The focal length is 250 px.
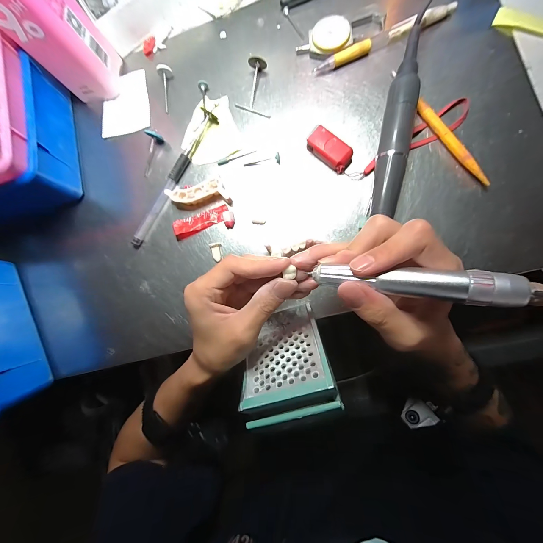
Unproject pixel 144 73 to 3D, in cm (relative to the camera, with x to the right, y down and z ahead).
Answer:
(-15.4, -24.1, 30.0)

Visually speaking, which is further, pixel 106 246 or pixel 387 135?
pixel 106 246

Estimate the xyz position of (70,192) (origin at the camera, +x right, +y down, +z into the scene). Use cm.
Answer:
(-22.7, -8.9, 27.8)

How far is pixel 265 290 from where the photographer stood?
0.18 meters

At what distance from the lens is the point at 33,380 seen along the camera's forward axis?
0.869ft

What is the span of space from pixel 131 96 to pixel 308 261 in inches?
12.28

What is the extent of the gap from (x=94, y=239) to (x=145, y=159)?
112 mm

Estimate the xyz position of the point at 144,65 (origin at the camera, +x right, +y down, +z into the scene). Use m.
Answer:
(-0.156, -0.252, 0.302)

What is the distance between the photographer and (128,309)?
0.28 metres

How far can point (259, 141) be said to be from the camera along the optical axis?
26.5 cm

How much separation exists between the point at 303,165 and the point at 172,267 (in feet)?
0.59

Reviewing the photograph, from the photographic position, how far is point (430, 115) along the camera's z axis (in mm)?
232

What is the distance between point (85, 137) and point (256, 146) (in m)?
0.22

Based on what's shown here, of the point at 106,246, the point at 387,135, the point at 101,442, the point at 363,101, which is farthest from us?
the point at 101,442

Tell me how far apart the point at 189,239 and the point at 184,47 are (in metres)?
0.24

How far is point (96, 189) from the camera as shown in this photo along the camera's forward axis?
11.69 inches

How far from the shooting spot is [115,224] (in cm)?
28.6

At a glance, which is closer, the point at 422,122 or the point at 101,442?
the point at 422,122

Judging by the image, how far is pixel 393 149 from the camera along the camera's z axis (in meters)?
0.22

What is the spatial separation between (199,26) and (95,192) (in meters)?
0.23

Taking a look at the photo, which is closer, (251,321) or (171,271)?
(251,321)

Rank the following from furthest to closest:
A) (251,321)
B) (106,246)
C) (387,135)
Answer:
(106,246) → (387,135) → (251,321)

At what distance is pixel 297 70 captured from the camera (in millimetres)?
265
